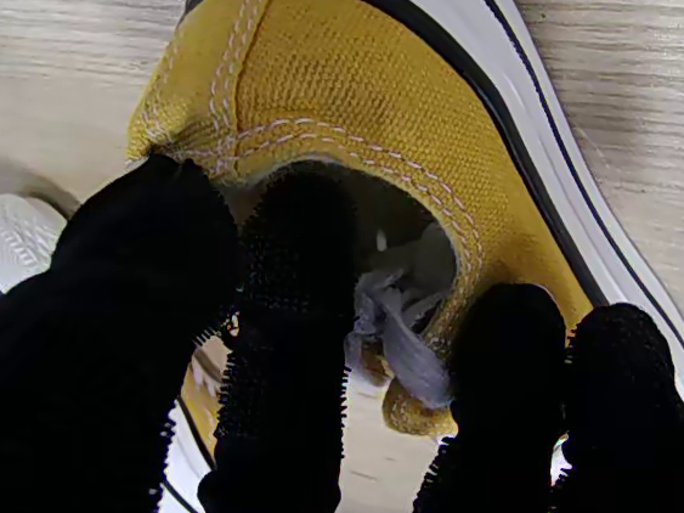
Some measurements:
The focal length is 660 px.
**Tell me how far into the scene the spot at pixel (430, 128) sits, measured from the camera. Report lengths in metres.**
The camera is 0.104 m from the spot at pixel (430, 128).

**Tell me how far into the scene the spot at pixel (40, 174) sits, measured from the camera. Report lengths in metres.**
The camera is 0.240 m from the spot at pixel (40, 174).

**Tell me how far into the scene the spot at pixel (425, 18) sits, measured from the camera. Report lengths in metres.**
The camera is 0.105 m from the spot at pixel (425, 18).

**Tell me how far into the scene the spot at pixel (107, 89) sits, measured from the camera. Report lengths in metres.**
The camera is 0.192 m from the spot at pixel (107, 89).

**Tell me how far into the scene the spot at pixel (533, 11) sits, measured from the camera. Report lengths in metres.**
The camera is 0.128 m from the spot at pixel (533, 11).

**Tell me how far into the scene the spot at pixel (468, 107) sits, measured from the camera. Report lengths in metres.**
The camera is 0.108 m from the spot at pixel (468, 107).

